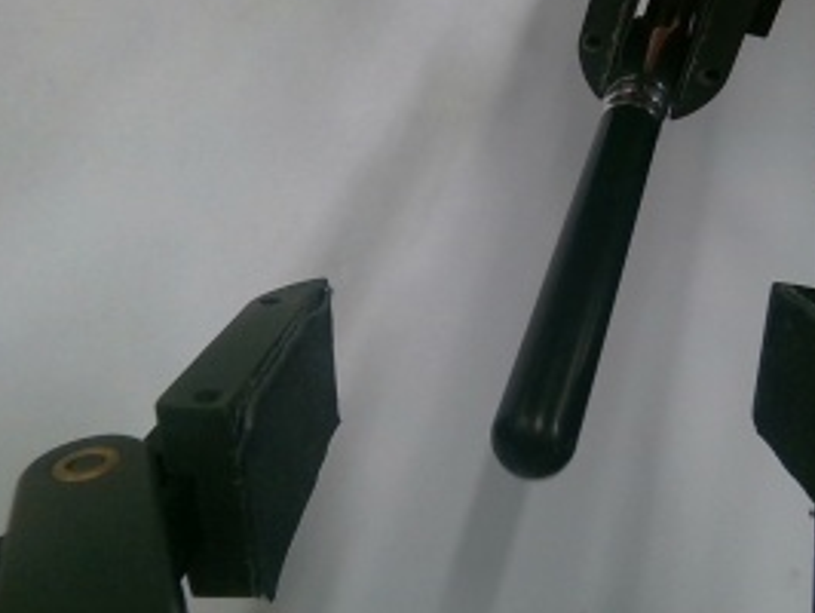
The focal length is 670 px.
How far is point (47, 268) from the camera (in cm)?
14.2
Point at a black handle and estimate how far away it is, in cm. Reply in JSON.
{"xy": [549, 381], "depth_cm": 9.0}
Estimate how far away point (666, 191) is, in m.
0.22
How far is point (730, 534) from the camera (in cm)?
17.9
